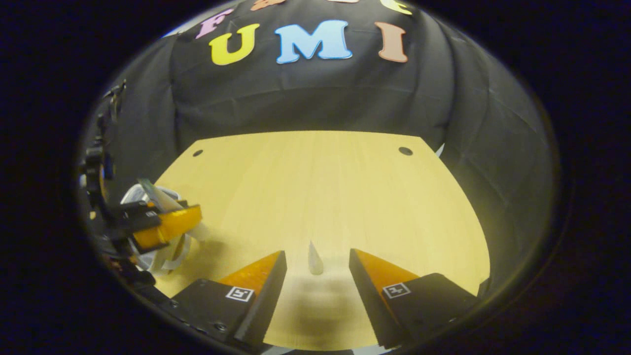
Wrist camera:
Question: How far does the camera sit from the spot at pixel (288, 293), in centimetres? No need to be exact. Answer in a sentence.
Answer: The spot at pixel (288, 293) is at a depth of 22 cm.

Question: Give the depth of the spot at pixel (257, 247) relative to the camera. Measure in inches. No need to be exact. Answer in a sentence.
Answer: Looking through the camera, the spot at pixel (257, 247) is about 11 in away.

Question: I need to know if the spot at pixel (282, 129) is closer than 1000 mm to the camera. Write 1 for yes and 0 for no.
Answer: 1

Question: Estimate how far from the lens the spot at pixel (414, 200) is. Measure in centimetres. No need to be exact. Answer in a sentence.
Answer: From the lens, the spot at pixel (414, 200) is about 33 cm away.

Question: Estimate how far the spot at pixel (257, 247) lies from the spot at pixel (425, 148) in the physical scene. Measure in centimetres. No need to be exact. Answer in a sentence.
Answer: A straight line from the spot at pixel (425, 148) to the spot at pixel (257, 247) would be 67 cm long.

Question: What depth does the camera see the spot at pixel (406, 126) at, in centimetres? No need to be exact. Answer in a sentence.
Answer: The depth of the spot at pixel (406, 126) is 65 cm.

